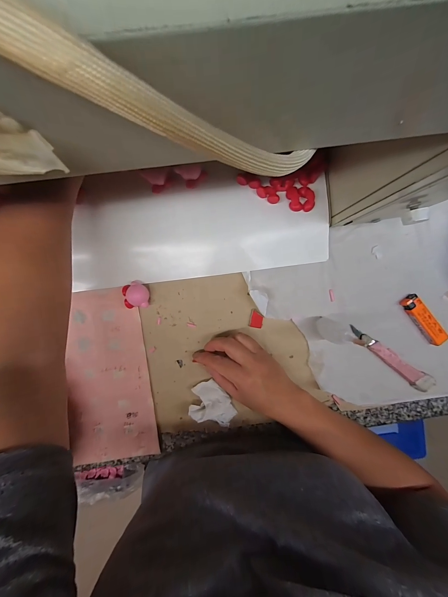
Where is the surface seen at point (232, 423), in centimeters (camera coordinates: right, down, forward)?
(1.3, 18.5, 34.5)

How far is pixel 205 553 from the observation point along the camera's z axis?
6.86 inches

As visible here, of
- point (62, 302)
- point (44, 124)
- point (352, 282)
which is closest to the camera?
point (44, 124)

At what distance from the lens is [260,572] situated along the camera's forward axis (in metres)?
0.17

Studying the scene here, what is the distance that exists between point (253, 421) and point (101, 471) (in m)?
1.09

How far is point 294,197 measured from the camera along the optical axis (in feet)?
0.99

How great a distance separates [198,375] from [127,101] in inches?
12.69

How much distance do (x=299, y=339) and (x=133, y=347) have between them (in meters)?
0.24

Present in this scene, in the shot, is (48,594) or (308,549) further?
(308,549)

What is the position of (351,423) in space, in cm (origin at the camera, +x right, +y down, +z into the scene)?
(17.9, 17.7, 32.8)

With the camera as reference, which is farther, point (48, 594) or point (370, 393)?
point (370, 393)

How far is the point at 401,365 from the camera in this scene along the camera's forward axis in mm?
337

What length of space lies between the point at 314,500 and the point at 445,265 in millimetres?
361

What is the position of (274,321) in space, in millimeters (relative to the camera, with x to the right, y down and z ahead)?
(73, 33, 337)

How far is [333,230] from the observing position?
33.0 cm

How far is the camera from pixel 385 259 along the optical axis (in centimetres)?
33.7

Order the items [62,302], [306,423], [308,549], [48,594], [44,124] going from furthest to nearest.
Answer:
[306,423]
[62,302]
[308,549]
[48,594]
[44,124]

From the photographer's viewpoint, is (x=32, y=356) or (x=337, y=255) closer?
(x=32, y=356)

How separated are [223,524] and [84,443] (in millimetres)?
253

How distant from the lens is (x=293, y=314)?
13.29 inches

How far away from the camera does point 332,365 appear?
1.130 feet

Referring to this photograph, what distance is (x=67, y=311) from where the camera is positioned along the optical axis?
0.751 ft

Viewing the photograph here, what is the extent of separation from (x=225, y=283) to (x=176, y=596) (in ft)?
0.93
